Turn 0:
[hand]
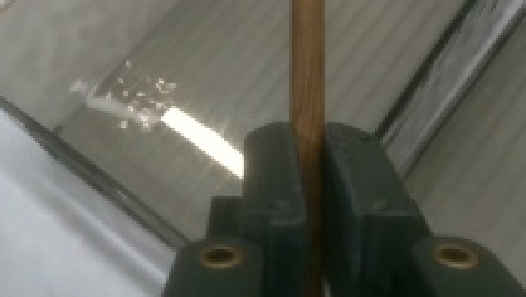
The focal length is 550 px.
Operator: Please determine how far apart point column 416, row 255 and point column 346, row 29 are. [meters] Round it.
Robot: 0.23
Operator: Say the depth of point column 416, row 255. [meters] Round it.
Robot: 0.07
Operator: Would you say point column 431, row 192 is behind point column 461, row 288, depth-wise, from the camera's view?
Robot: yes
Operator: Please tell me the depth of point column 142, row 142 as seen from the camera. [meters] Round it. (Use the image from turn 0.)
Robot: 0.27
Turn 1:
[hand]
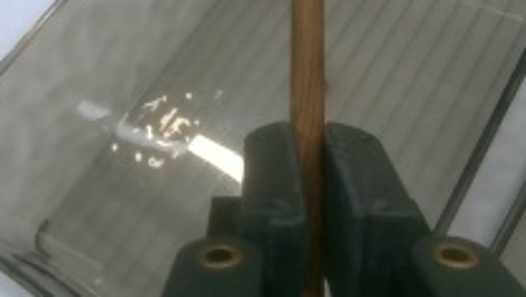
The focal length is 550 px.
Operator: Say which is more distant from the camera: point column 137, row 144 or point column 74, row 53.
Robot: point column 137, row 144
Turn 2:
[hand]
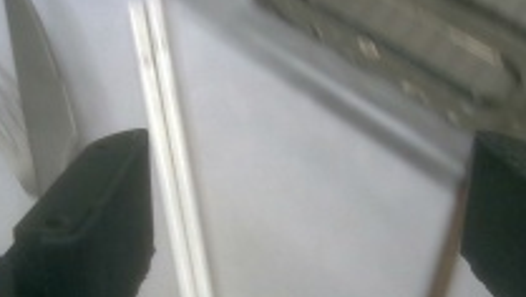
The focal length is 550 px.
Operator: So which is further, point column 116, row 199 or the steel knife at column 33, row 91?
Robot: steel knife at column 33, row 91
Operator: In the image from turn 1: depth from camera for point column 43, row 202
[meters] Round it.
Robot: 0.24
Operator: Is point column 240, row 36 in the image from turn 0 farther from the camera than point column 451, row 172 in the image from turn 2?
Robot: yes
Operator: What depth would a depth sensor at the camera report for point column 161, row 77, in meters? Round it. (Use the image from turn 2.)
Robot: 0.24
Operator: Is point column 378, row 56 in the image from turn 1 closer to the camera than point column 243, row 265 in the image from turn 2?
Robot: no
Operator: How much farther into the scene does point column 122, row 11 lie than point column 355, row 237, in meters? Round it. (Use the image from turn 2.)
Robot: 0.05
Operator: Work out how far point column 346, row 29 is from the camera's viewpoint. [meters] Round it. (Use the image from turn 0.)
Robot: 0.28
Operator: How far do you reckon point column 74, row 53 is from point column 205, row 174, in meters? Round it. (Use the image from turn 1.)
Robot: 0.07
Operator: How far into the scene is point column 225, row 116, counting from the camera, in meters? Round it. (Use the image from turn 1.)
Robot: 0.25
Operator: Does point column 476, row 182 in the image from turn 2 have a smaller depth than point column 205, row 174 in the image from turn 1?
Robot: yes
